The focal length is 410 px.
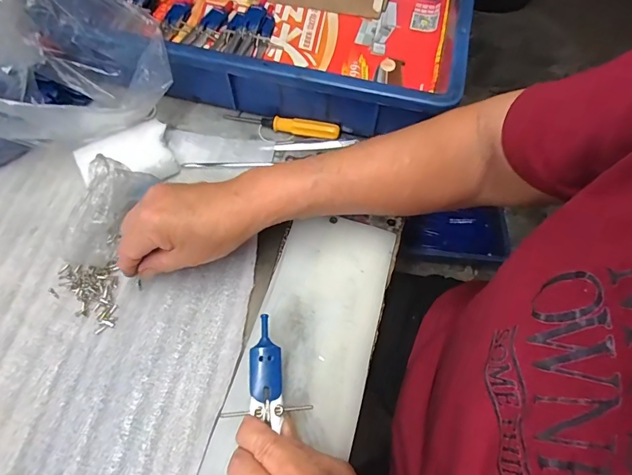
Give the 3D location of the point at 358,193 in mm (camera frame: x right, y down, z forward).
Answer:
(32, -33, 301)

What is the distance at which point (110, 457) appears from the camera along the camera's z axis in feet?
0.901

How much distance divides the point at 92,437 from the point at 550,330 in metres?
0.296

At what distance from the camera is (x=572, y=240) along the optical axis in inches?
8.25

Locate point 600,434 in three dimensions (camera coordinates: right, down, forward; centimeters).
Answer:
(11.9, 8.2, 16.9)

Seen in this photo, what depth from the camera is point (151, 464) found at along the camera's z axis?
0.895 ft

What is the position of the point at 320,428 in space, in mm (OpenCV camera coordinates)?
(3, 132, 280)

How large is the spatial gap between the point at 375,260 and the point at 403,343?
0.161 meters

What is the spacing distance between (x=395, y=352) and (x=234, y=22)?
1.440 feet

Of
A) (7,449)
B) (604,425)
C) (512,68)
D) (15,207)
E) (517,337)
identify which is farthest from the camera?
(512,68)

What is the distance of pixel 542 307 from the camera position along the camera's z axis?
0.207m

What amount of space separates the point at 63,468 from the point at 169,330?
4.23 inches

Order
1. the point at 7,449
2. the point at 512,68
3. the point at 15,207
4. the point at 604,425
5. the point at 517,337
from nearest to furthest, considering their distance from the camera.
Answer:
the point at 604,425
the point at 517,337
the point at 7,449
the point at 15,207
the point at 512,68

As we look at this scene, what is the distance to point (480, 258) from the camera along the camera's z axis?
1.064 m

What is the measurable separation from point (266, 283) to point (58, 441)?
18.1 cm

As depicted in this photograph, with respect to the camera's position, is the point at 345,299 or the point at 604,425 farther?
the point at 345,299

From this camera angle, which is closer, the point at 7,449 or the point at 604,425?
the point at 604,425

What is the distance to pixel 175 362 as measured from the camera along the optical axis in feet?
1.003

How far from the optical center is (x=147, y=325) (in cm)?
31.8

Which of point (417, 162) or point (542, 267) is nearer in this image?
point (542, 267)

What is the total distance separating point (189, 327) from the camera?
0.318 metres

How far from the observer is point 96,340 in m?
0.312

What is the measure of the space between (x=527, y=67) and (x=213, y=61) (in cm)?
161.7
